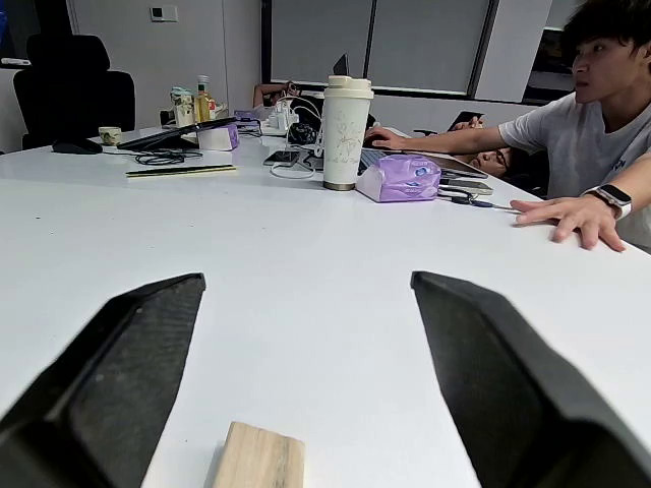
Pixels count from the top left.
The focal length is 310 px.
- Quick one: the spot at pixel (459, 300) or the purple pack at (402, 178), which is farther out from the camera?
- the purple pack at (402, 178)
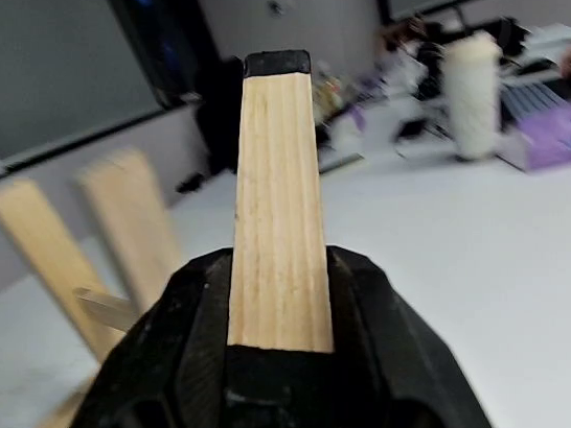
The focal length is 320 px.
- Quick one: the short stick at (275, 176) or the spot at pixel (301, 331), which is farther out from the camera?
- the short stick at (275, 176)
